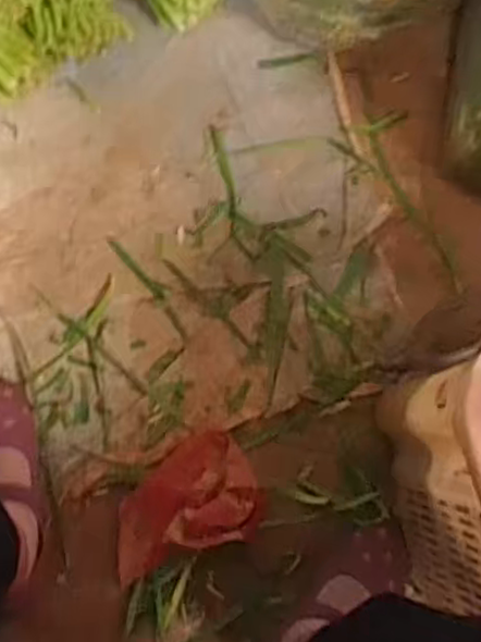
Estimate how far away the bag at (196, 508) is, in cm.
85.4
